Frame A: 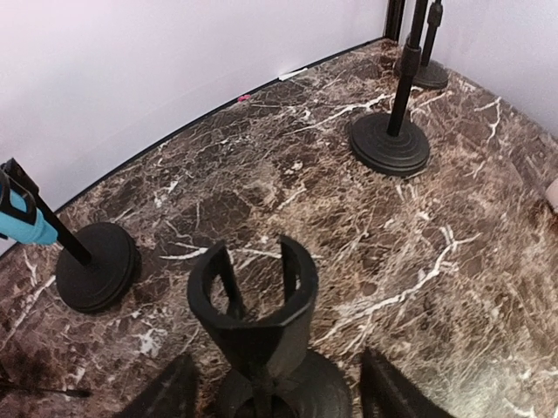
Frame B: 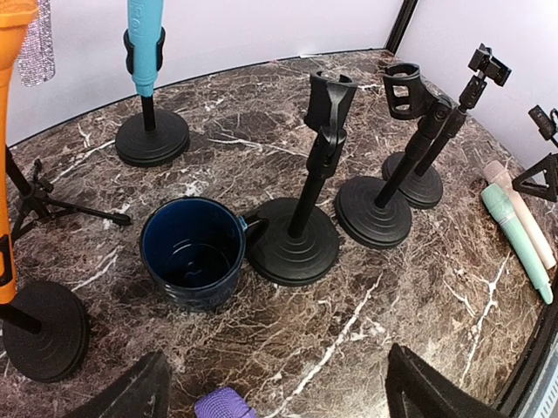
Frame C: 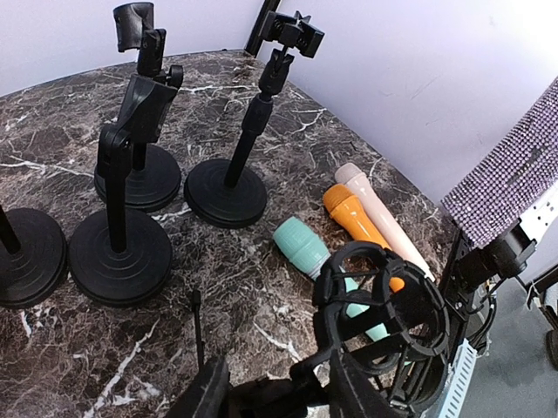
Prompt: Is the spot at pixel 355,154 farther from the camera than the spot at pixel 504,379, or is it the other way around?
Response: spot at pixel 355,154

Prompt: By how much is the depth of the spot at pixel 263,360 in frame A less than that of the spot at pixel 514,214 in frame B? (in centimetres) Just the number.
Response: 30.7

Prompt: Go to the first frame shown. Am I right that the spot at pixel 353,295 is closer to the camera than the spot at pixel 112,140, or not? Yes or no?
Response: Yes

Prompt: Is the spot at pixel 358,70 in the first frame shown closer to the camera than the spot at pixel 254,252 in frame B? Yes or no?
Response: No

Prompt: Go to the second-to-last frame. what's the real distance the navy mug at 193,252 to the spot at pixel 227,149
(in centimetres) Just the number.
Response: 17.6

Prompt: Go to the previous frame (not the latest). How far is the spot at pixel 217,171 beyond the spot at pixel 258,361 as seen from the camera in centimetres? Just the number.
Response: 12.7

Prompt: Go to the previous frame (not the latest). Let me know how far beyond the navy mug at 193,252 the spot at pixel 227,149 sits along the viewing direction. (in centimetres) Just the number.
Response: 11.6

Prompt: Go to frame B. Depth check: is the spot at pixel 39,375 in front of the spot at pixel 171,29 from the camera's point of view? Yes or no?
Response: Yes

